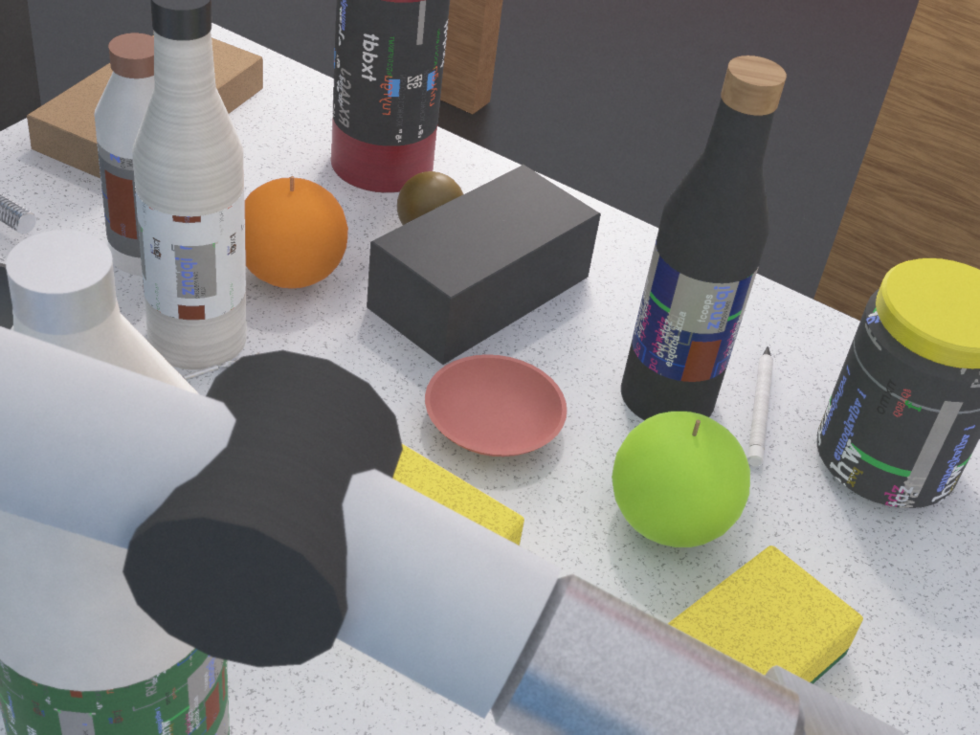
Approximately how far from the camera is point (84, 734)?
1.601 ft

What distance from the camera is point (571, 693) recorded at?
30.4 cm

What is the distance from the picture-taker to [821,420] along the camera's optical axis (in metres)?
0.822

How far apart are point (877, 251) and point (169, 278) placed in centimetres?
158.1

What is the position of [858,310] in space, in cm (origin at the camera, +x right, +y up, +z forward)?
(60.4, 9.3, 220.7)

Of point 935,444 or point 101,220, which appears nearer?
point 935,444

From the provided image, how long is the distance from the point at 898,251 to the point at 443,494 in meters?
1.567

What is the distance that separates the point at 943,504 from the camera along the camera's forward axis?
2.628 ft

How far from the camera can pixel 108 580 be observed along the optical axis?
432mm

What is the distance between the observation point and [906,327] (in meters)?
0.719

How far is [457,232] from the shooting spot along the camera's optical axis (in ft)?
2.801

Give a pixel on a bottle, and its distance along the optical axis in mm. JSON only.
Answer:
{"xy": [706, 255], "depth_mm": 734}

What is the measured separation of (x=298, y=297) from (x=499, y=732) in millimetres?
340

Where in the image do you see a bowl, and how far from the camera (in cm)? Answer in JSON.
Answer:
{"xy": [496, 405], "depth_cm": 81.6}

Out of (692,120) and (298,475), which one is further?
(692,120)

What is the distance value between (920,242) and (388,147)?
1.352 metres

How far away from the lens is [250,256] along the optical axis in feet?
2.780

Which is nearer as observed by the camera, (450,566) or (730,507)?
(450,566)

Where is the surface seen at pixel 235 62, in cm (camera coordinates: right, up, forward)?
(-19.3, 23.1, 102.2)
